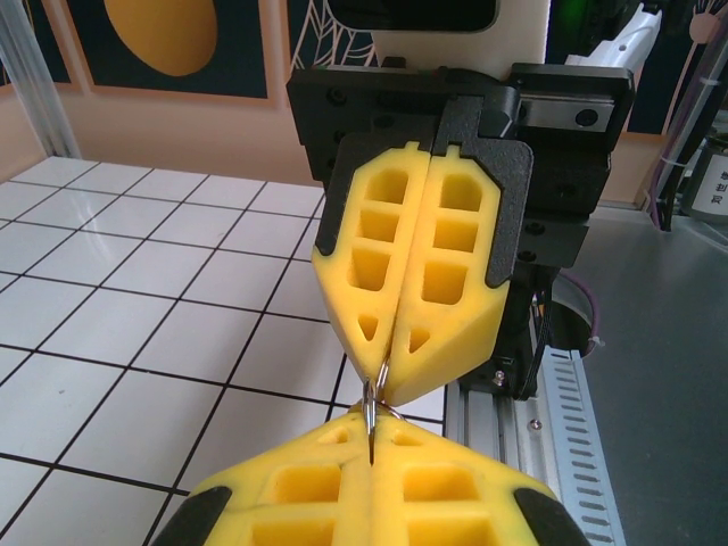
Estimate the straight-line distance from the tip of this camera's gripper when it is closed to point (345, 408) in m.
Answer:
0.314

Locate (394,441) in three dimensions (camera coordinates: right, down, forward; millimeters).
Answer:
(6, 30, 80)

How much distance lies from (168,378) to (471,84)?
1.269 feet

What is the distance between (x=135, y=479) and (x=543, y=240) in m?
0.343

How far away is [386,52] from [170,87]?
711 millimetres

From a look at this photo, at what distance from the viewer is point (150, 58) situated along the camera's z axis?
711 mm

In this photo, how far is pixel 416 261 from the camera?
0.371 ft

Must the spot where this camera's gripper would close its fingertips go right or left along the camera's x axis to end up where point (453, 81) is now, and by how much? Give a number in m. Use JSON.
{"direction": "right", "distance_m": 0.026}

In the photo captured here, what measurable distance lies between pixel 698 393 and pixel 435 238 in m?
0.443

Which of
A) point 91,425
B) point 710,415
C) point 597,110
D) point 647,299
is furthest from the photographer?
point 647,299

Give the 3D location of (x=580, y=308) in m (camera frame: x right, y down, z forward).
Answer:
(0.247, 0.038, 0.505)

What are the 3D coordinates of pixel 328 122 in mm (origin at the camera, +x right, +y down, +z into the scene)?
(-11, -50, 147)

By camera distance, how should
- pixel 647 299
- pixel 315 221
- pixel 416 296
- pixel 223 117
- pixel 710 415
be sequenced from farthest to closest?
pixel 223 117, pixel 315 221, pixel 647 299, pixel 710 415, pixel 416 296

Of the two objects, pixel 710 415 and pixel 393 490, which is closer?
pixel 393 490

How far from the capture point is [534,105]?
0.441ft

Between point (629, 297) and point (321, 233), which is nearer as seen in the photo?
point (321, 233)

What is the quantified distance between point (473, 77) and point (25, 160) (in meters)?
0.892

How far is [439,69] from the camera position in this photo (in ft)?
0.465

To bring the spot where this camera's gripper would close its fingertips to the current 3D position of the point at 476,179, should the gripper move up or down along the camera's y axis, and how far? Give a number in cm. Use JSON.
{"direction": "up", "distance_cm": 5.9}

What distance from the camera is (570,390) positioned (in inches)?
16.49

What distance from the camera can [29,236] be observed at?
589 mm

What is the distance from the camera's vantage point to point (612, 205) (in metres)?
0.691

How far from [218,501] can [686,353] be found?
53.3 centimetres

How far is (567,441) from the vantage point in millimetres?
376

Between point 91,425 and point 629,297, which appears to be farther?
point 629,297

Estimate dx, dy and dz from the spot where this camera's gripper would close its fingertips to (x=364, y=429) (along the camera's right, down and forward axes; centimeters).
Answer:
(-0.1, -0.6, -1.1)

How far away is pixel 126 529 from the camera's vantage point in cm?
31.4
